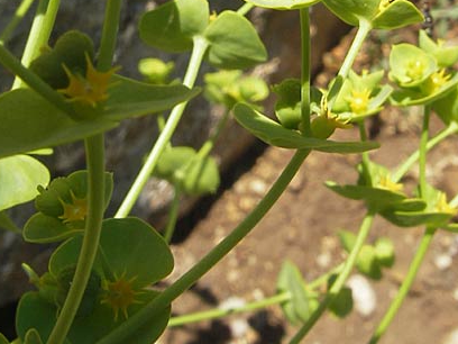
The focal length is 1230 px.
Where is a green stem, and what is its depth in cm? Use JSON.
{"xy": [164, 133], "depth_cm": 11.4}
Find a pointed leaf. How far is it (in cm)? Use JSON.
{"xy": [291, 135], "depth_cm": 9.9}
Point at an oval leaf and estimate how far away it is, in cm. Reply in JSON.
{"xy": [175, 24], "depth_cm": 11.7}
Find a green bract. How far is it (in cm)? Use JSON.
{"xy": [57, 125], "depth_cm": 8.4}
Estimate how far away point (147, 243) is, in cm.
10.7
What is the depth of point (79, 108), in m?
0.08
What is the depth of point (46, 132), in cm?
8.3
